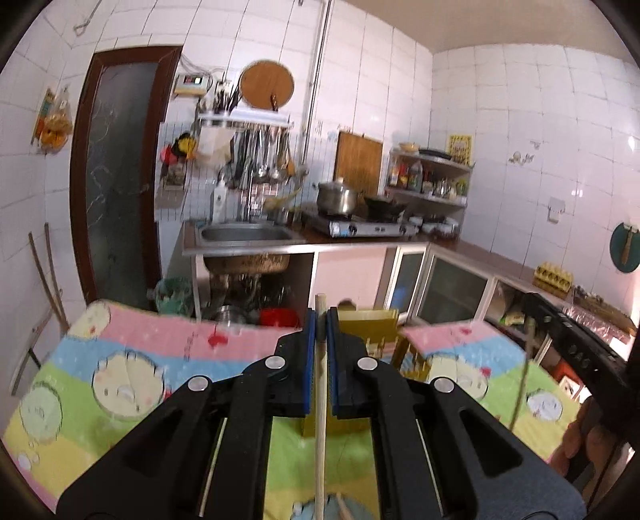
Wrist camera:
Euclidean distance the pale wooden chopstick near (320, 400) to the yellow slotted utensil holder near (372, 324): 0.21 m.
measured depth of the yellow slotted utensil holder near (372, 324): 0.31 m.
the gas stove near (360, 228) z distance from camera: 1.37 m.
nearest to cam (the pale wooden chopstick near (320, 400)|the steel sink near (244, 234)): The pale wooden chopstick.
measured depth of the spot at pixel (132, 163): 1.06 m.
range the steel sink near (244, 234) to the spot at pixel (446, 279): 1.31 m.
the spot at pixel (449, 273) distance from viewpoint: 1.50 m.
